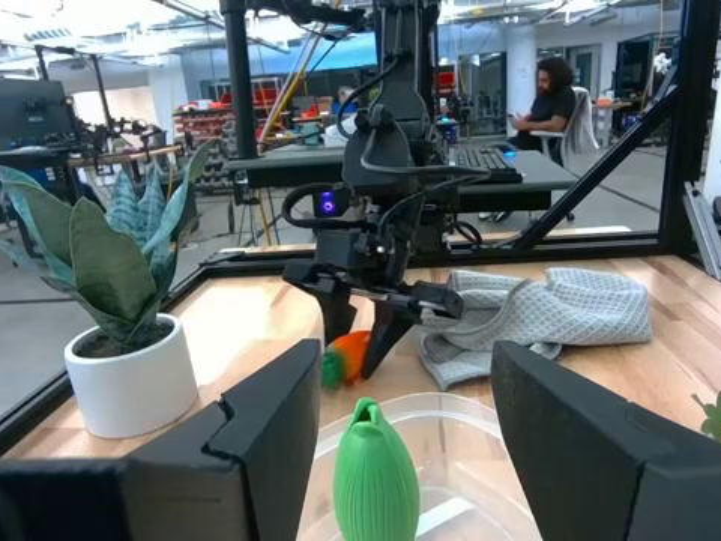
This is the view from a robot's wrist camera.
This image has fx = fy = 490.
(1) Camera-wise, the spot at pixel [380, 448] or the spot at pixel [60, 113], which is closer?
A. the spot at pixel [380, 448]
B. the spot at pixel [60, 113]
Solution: A. the spot at pixel [380, 448]
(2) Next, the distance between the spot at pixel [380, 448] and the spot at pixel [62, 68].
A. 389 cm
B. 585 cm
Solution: B. 585 cm
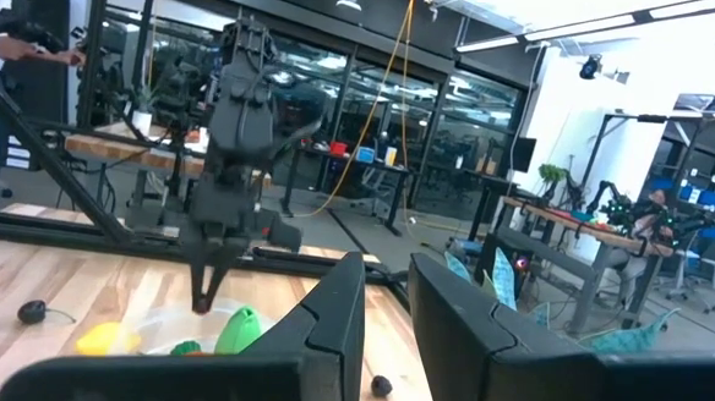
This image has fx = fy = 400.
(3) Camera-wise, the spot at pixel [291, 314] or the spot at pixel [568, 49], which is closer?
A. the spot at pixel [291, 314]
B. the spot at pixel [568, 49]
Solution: A. the spot at pixel [291, 314]
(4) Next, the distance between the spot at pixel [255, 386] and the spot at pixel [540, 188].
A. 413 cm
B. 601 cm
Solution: A. 413 cm
